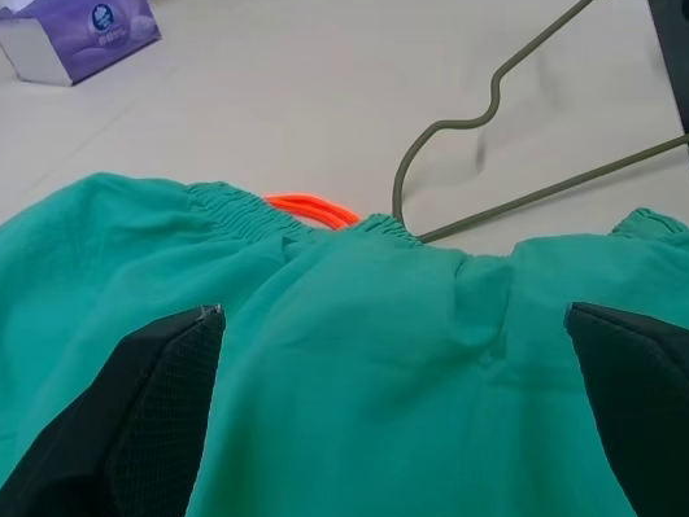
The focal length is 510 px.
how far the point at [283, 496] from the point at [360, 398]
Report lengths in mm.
30 mm

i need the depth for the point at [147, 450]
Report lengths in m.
0.067 m

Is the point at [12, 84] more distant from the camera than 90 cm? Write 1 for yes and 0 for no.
0

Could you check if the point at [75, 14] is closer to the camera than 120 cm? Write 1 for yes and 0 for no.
1

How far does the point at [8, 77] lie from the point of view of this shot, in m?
0.552 m

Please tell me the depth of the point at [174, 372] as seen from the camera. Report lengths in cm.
7.8 cm

